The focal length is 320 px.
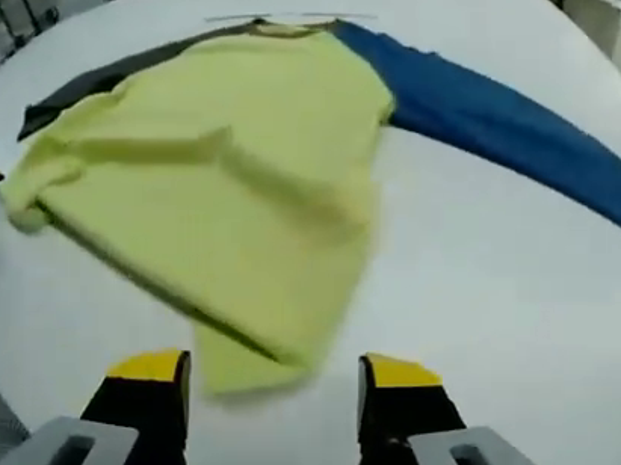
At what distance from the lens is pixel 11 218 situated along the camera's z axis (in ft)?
0.643

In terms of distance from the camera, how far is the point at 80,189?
0.217 meters

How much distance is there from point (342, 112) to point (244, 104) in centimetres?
8.6

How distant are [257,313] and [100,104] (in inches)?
11.42

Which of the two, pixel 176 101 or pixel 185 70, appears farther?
pixel 185 70

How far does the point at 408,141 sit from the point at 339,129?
5.1 cm

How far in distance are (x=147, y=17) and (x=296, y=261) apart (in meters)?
0.742

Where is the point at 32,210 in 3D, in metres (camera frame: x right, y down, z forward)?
(-0.232, -0.014, 0.196)

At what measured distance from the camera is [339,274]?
0.159 metres

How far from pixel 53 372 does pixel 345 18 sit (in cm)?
49.7

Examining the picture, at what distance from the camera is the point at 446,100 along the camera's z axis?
9.37 inches

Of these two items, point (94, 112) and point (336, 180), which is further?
point (94, 112)

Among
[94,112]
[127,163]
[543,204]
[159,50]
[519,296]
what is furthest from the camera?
[159,50]

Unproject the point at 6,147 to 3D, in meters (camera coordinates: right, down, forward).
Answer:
(-0.446, -0.119, 0.303)

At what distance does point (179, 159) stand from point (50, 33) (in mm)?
1544

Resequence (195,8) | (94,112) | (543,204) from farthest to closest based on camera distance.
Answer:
(195,8), (94,112), (543,204)

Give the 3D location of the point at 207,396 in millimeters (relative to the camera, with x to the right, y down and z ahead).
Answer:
(-45, 78, 132)

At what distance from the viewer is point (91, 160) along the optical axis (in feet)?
0.767

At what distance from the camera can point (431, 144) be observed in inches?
8.46

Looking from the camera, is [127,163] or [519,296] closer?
[519,296]

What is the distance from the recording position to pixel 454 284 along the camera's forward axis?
0.510ft

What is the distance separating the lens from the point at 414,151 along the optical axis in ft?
0.691

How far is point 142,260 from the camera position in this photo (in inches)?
6.81
